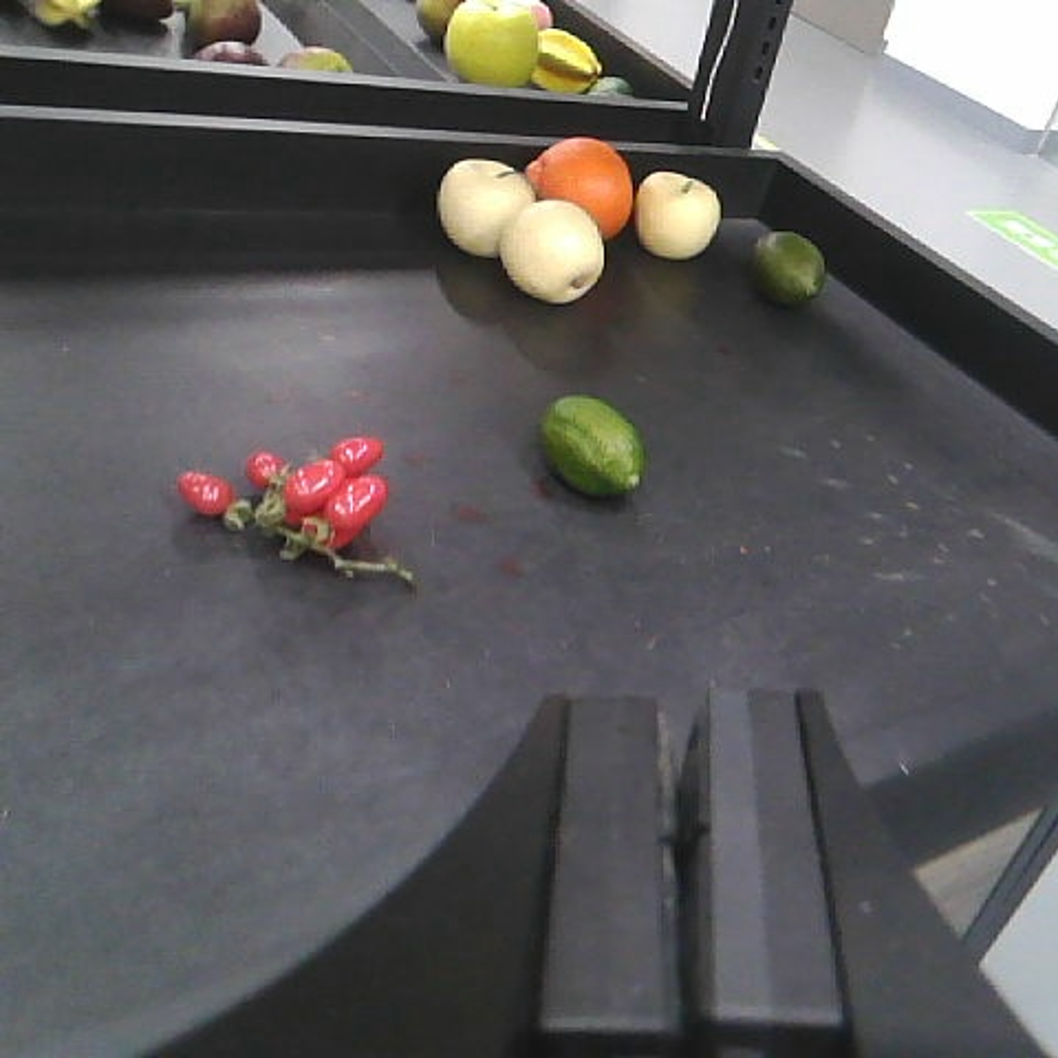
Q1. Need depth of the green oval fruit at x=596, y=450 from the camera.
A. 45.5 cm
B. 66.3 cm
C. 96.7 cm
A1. B

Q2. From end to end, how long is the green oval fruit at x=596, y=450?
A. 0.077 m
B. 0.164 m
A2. A

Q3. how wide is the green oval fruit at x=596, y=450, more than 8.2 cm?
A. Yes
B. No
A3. B

